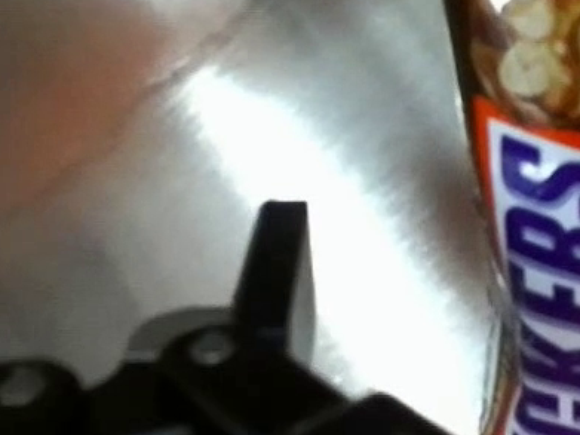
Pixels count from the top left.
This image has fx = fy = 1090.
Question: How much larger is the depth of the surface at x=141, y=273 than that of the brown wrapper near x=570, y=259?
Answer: around 4.6cm

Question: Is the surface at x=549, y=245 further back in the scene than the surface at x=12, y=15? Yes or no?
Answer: no

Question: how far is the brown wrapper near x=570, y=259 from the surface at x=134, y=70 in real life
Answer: around 8.2cm

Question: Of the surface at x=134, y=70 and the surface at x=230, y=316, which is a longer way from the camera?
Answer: the surface at x=134, y=70

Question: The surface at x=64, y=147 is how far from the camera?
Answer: around 19.6cm

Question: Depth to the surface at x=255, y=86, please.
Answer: around 18.9cm

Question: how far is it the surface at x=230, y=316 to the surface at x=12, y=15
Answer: around 8.2cm

